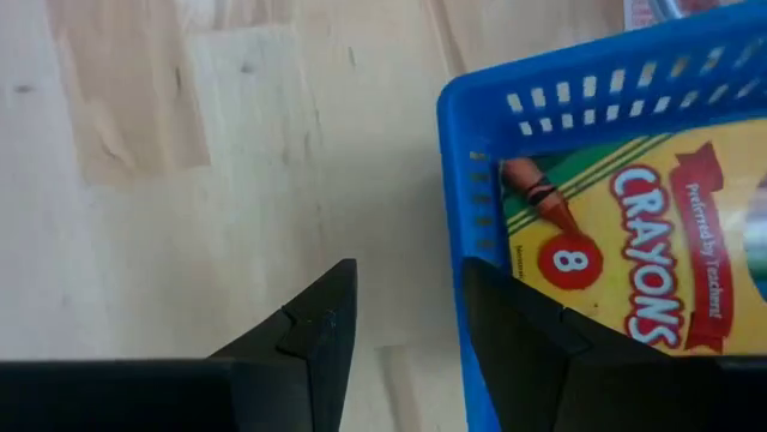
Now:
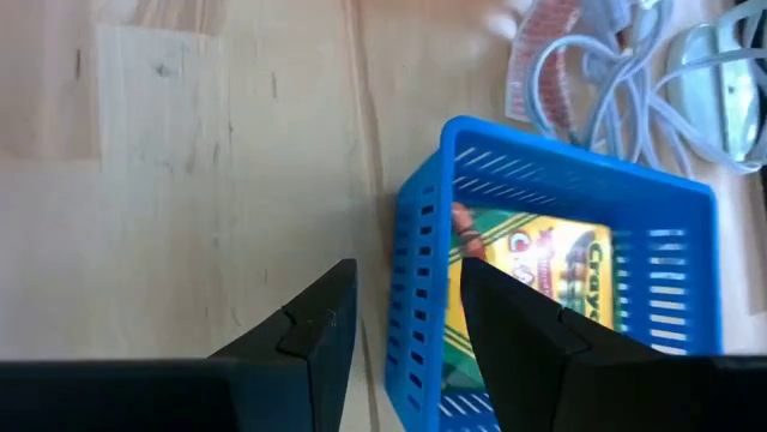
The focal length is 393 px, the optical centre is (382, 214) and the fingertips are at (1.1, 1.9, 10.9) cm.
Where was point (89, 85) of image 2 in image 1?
[189, 98]
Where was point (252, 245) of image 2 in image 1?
[353, 226]
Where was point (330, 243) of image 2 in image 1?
[428, 214]
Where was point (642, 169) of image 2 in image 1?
out of view
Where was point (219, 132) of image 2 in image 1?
[307, 118]
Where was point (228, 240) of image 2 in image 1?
[331, 223]
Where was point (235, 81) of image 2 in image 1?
[313, 62]
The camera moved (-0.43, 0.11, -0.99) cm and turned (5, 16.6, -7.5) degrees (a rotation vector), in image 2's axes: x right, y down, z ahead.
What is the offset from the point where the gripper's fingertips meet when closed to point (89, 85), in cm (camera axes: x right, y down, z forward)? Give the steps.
Match in image 1: (189, 98)
Lens distortion: too large to triangulate
Estimated depth ≈ 13.0 cm
Right of the camera = (x − centre x) × depth / focal length = (89 − 382) × 13.0 / 393 = -9.7 cm
Down from the camera = (y − centre y) × depth / focal length = (85 − 214) × 13.0 / 393 = -4.3 cm
From the fingertips = (right, down, depth) − fingertips = (-9.7, -4.3, 13.0) − (1.1, 1.9, 10.9) = (-10.8, -6.2, 2.1) cm
Between the fingers? no
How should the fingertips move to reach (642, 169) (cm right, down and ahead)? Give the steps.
Match in image 1: out of view, so can't triangulate
Estimated depth ≈ 15.9 cm
Right of the camera ≈ 10.7 cm
Down from the camera ≈ -1.8 cm
From the fingertips = (right, down, depth) − fingertips = (10.7, -1.8, 15.9) − (1.1, 1.9, 10.9) = (9.6, -3.7, 5.0) cm
Between the fingers? no
